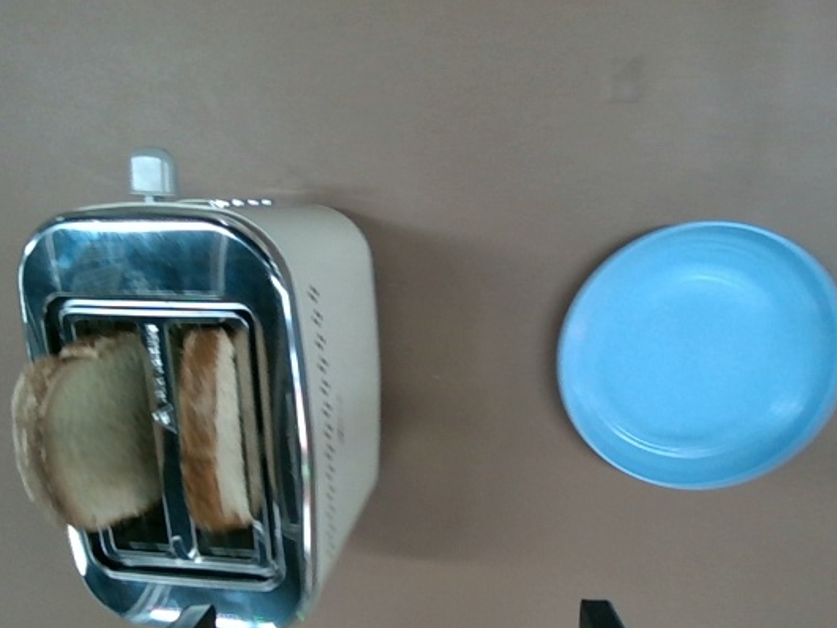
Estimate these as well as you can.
Would turning the camera to the right make the blue plate at (705, 343) drift toward the edge of the frame?
=> no
To centre the toaster in the frame, would a right or left pan of the camera help?
=> left
The toaster gets reached by a sideways scan starting at the image centre if the scan goes which way, left or right?
=> left
Suppose the image is cut down the middle and the two halves trade places. Would the blue plate at (705, 343) then sit in the left-hand half?
=> yes
